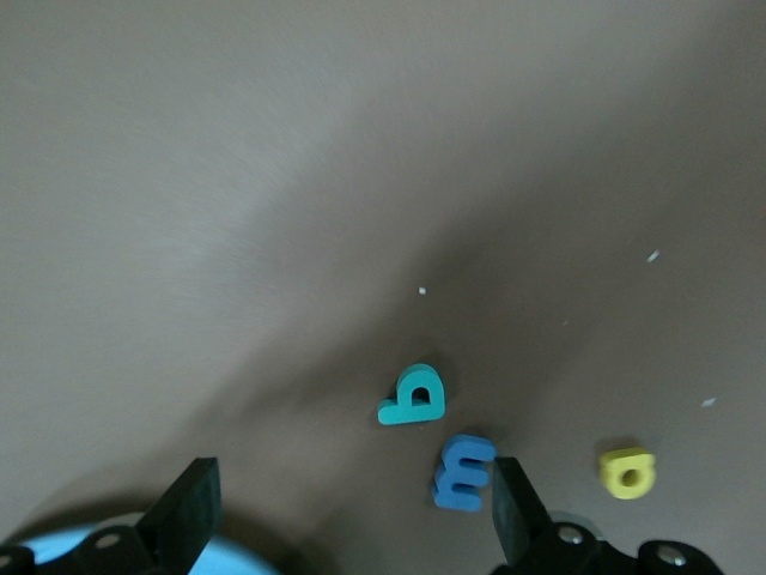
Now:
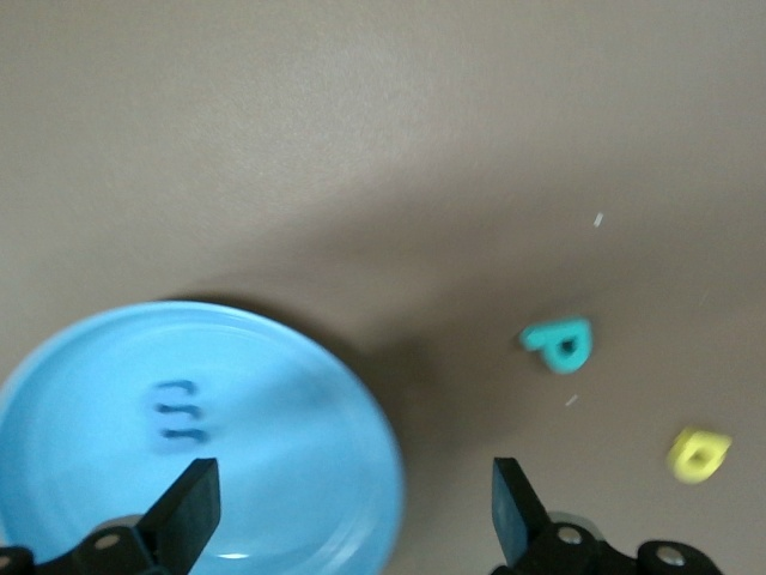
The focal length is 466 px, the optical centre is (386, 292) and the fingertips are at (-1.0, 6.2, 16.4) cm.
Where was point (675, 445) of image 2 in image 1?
[602, 468]
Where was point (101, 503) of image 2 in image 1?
out of view
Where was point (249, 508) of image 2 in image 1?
out of view
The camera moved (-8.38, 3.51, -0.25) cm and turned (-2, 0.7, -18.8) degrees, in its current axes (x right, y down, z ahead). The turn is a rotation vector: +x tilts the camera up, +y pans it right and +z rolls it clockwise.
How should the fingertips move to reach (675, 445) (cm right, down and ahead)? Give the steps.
In image 1: (602, 468)
Lens distortion: small
Corrected for the turn = (602, 468) rotated by (2, -0.7, 18.8) degrees = (528, 507)
Parallax in x = 528 − 675 = -147 px
Pixels from centre = 528 − 386 = 142 px
Depth = (focal length × move right − pixels from centre × move ahead) ÷ parallax = (466 × (-8.38) − 142 × (-0.25)) ÷ (-147) = (-3905.08 − (-35.5)) ÷ (-147) = -3869.58 ÷ (-147) = 26.3 cm
Right of the camera ≈ 16.5 cm
Down from the camera ≈ 8.7 cm
From the fingertips = (right, down, depth) − fingertips = (16.5, 8.7, 26.3) − (-1.0, 6.2, 16.4) = (17.5, 2.5, 9.9) cm
Would the fingertips close on that exact spot? no
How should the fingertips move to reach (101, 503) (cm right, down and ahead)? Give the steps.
In image 1: out of view, so can't triangulate
Depth ≈ 24.1 cm
Right of the camera ≈ -15.0 cm
Down from the camera ≈ 11.1 cm
From the fingertips = (right, down, depth) − fingertips = (-15.0, 11.1, 24.1) − (-1.0, 6.2, 16.4) = (-14.0, 4.9, 7.7) cm
Would the fingertips close on that exact spot? no
